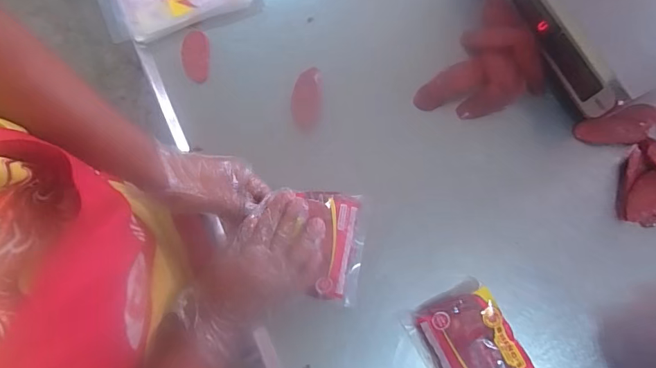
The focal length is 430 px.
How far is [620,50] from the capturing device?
1.925 feet

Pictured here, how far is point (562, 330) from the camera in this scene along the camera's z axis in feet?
1.811

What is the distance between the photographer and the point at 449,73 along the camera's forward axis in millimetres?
624

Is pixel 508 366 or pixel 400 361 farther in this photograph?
pixel 400 361

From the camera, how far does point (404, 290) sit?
574 millimetres

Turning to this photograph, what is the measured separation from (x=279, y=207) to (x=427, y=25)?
365mm

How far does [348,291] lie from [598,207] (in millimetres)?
370

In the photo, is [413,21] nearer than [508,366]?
No

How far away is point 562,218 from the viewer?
0.585 m

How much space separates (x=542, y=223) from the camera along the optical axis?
58.5 cm

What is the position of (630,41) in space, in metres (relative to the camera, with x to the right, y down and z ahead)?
(0.423, -0.199, 0.579)

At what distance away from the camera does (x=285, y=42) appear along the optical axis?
0.653m

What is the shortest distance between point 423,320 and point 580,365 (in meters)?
0.213

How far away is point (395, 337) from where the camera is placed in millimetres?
564

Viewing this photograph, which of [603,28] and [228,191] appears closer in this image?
[228,191]

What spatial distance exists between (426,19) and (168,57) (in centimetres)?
40.1

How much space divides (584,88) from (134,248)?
1.924ft

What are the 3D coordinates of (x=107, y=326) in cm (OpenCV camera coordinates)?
(-16.9, 10.9, 33.5)

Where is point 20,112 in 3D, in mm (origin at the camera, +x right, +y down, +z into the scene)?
(-290, -68, 413)

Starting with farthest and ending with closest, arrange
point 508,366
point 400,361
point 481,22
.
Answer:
point 481,22 > point 400,361 > point 508,366

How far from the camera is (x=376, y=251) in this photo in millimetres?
589

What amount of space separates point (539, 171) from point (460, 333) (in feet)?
0.852

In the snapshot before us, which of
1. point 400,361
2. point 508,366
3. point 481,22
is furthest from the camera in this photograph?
point 481,22
